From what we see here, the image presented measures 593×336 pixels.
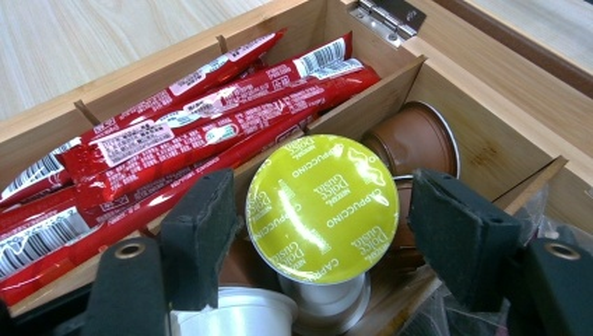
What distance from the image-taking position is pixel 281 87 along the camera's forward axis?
14.7 centimetres

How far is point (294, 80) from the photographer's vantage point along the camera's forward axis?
0.150 meters

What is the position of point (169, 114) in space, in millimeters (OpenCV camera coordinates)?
(-53, -22, 127)

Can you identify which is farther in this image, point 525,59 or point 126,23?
point 126,23

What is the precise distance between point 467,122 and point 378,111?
0.132ft

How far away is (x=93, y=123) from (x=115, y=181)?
50 mm

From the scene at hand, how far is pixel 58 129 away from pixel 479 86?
0.185 metres

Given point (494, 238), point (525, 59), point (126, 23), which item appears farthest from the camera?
point (126, 23)

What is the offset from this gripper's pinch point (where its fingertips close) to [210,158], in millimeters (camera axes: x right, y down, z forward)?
(-42, -10, 6)

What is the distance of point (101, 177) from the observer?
0.106 m

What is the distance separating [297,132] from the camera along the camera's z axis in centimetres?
12.1

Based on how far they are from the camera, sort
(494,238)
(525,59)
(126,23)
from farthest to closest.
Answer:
(126,23)
(525,59)
(494,238)

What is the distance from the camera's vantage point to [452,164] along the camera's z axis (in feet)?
0.451

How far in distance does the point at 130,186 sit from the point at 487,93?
0.149 metres

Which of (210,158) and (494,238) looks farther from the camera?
(210,158)

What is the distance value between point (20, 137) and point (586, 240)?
228 mm

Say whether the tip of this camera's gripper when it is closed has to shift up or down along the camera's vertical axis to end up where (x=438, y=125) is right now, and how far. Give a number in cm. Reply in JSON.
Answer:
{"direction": "up", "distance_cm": 2.6}

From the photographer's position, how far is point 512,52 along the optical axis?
126 millimetres

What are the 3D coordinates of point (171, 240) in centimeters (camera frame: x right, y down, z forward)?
(-2.6, 1.5, 6.4)

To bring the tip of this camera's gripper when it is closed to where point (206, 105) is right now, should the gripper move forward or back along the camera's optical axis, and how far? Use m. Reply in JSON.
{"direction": "forward", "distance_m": 0.018}

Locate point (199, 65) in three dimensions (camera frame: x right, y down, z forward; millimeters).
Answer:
(-47, -50, 148)

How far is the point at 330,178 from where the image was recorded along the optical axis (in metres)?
0.108

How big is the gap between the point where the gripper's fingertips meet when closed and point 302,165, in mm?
10

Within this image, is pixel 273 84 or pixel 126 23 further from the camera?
pixel 126 23

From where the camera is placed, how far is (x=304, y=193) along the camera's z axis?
107mm

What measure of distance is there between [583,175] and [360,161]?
0.085 metres

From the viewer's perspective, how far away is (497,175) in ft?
0.446
